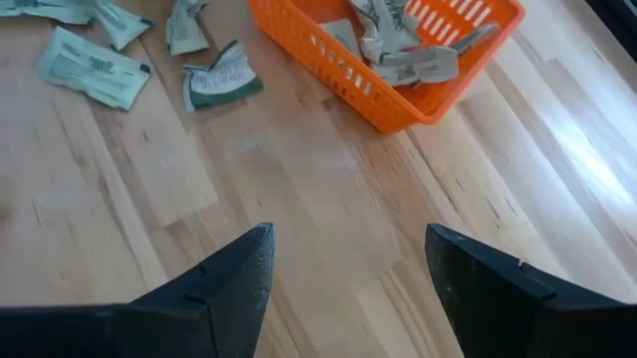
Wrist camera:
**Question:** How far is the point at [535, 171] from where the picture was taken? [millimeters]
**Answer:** Approx. 234 millimeters.

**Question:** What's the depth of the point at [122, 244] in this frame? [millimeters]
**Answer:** Approx. 179 millimeters.

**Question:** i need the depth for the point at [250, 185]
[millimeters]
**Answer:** Approx. 199 millimeters.

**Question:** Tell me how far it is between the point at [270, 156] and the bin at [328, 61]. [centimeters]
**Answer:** Approx. 6.8 centimeters.

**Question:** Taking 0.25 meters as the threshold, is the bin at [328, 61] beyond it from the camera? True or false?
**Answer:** False.

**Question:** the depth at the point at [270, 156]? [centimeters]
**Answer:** Approx. 20.6 centimeters.

